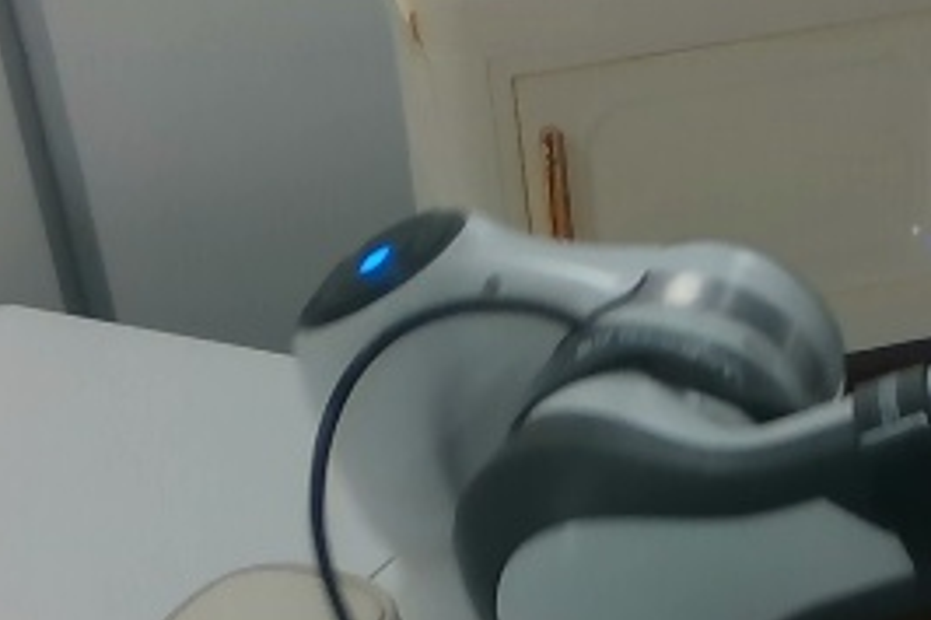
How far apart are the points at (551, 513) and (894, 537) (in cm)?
9.7
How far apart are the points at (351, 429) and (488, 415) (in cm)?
4.6
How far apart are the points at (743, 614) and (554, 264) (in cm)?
14.9
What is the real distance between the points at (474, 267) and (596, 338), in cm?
5.1
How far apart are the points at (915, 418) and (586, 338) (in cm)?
13.5
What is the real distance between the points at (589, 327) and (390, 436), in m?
0.078
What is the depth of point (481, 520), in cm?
62.6
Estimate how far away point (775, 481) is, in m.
0.590
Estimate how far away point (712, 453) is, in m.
0.605
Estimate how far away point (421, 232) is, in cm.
69.9
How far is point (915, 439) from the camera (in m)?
0.577
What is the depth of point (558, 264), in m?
0.692
